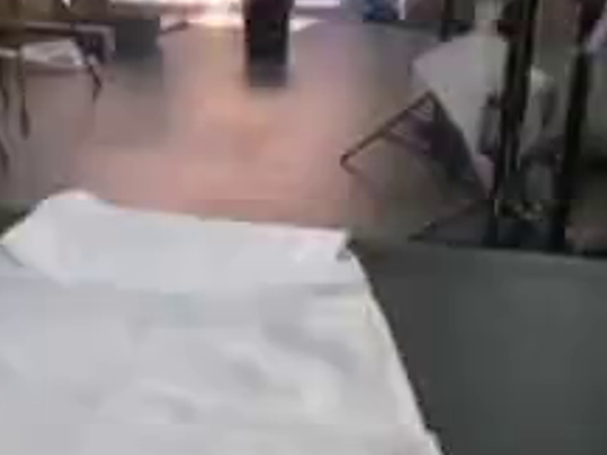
Camera distance of the point at x=226, y=164? A rough figure will do.
About 3.5 m
what depth is the point at x=68, y=108 at
A rough figure will do.
About 4.2 m
Distance, the point at x=546, y=417 to the point at x=248, y=49? A rough figure will do.
About 5.3 m
What's the depth of the point at x=248, y=49 in this frame? A rough figure will do.
About 5.5 m
Estimate the true distance between the point at x=279, y=96 and the point at x=507, y=139. A rough figure will do.
About 2.3 m
Say the depth of the point at x=279, y=96. A rough figure will do.
About 4.5 m
How far are the point at x=226, y=164 and the point at x=175, y=178 from each other? A rough figure will do.
About 0.2 m
